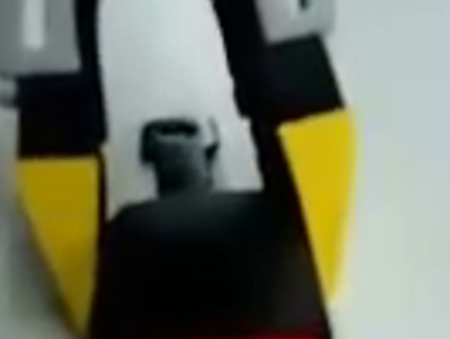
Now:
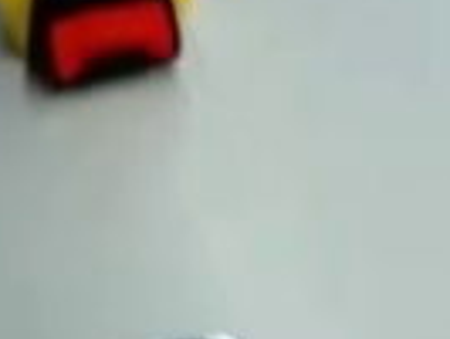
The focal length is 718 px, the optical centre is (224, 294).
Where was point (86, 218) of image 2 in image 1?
out of view
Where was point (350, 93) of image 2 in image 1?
out of view
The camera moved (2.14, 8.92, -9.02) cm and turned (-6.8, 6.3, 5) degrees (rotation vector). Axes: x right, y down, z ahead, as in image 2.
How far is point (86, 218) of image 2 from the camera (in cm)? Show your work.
Match in image 1: out of view, so can't triangulate
Depth ≈ 21.0 cm
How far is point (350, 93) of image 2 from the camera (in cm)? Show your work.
Match in image 1: out of view, so can't triangulate
Depth ≈ 25.0 cm
